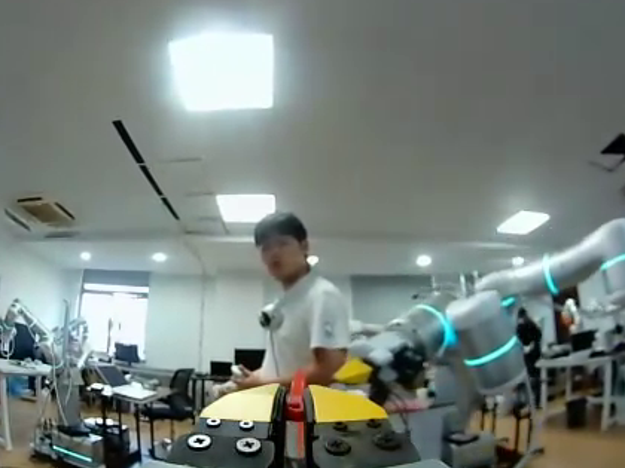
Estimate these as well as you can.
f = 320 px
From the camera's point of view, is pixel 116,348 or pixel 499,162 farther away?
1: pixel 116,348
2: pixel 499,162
1: pixel 116,348
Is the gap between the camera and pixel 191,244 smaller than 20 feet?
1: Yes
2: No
1: Yes
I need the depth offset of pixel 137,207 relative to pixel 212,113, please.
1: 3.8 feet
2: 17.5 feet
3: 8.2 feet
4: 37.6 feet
1: 3.8 feet
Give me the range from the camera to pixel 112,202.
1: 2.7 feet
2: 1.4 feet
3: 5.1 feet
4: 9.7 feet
4: 9.7 feet
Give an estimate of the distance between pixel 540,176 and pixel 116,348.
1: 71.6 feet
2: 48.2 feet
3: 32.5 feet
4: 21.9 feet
4: 21.9 feet
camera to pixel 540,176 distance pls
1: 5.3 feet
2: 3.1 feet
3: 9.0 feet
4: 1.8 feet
3: 9.0 feet
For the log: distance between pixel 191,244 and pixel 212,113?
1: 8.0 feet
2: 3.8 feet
1: 8.0 feet
